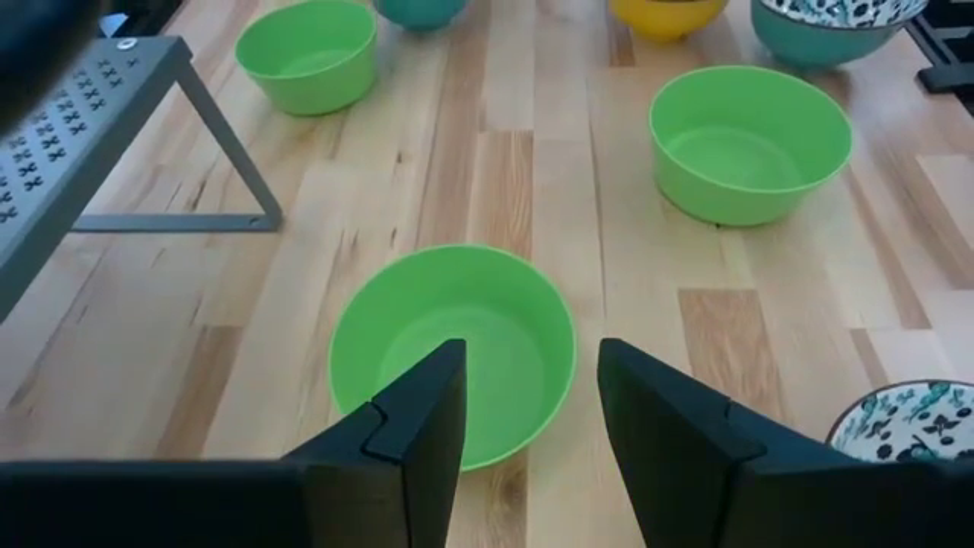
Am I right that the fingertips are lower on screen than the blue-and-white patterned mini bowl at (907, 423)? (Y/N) N.
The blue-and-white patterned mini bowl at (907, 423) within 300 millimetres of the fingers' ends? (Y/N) Y
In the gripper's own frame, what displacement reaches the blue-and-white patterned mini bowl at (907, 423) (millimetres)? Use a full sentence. Move 166 millimetres to the right, 73 millimetres down and 77 millimetres forward.
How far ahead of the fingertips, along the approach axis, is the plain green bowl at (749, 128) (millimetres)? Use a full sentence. The axial distance from the jaws to the plain green bowl at (749, 128) is 276 millimetres.
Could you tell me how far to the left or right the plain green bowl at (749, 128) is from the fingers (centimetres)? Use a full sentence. The horizontal offset in the image from the tool tip to the plain green bowl at (749, 128) is 18 centimetres to the right.
